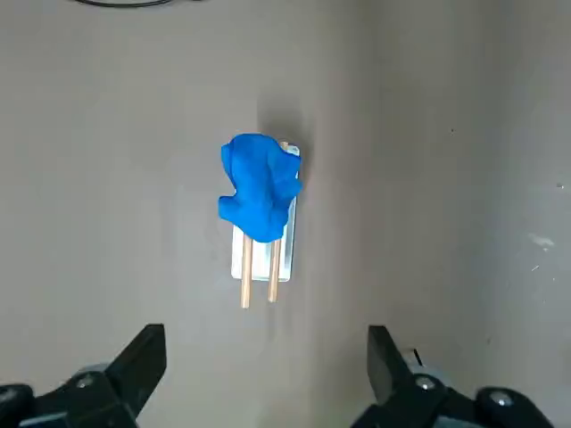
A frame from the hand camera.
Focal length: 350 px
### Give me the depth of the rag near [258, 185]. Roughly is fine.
43 centimetres from the camera.

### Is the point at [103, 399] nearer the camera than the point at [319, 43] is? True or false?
True.

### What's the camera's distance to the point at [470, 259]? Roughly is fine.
62 centimetres.

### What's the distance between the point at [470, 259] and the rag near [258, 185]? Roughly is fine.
It comes to 43 centimetres.

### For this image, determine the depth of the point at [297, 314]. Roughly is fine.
It's 64 centimetres away.

